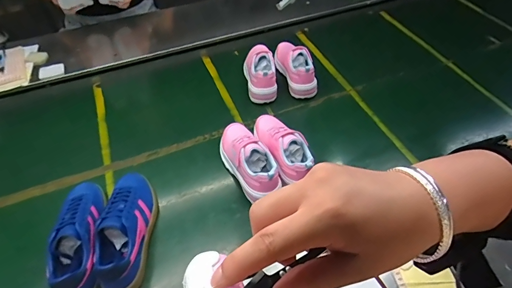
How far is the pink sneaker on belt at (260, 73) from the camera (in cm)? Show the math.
Edge pixels: (254, 46), (267, 103)
True span ≈ 17.2 cm
Span in the image = sqrt((267 - 254)^2 + (103 - 46)^2) = 58 px
Focal length ≈ 330 px
Distance from the camera = focal length * true span / span in the image = 330 * 17.2 / 58 = 97.9 cm
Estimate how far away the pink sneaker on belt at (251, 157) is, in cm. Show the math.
Edge pixels: (226, 127), (270, 192)
True span ≈ 18.0 cm
Span in the image = sqrt((270 - 226)^2 + (192 - 127)^2) = 78 px
Distance from the camera = focal length * true span / span in the image = 330 * 18.0 / 78 = 76.2 cm
